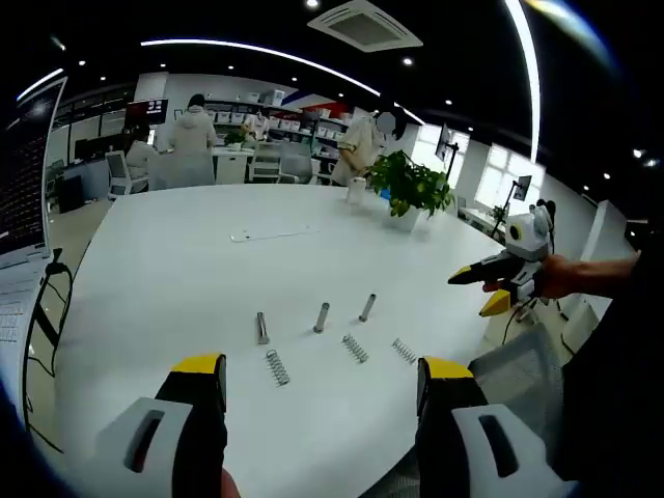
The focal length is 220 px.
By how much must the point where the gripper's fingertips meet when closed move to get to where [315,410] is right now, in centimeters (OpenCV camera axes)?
(-1.7, 13.2, 11.3)

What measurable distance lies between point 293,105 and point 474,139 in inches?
192.31

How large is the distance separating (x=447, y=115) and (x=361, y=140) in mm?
4424

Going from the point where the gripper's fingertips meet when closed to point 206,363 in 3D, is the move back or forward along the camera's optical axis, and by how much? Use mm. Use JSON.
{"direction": "back", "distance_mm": 36}

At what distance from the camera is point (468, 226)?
5.129 feet

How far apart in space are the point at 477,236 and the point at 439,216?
351 mm

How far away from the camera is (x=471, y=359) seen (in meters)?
0.341

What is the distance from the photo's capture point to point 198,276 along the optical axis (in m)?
0.390

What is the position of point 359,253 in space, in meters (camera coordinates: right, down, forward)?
(0.096, -0.015, 0.635)

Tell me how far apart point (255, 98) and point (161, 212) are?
5.338 metres

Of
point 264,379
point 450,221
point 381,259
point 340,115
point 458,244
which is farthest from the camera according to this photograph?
point 340,115

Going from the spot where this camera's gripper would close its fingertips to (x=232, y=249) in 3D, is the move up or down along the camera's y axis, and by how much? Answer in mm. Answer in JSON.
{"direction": "up", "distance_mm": 82}

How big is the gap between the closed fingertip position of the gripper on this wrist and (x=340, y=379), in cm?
19.8

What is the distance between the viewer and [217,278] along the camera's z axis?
1.313 feet

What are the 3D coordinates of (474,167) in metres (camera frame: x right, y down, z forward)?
(3.764, -2.324, 4.293)

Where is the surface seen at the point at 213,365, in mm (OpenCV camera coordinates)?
(-50, 47, 79)

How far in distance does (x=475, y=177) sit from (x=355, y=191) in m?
5.134

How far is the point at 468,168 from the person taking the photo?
4417 mm

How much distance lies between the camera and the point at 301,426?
0.670ft

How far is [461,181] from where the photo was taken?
15.188 ft

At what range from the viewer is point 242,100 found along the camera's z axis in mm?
3989

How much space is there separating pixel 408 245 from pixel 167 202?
95.7 centimetres

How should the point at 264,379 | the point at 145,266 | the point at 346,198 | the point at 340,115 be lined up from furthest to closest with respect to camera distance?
the point at 340,115, the point at 346,198, the point at 145,266, the point at 264,379

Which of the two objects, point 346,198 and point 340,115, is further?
point 340,115

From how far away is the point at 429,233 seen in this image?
1014 millimetres

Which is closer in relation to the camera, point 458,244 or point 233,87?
point 458,244

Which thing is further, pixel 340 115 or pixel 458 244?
pixel 340 115
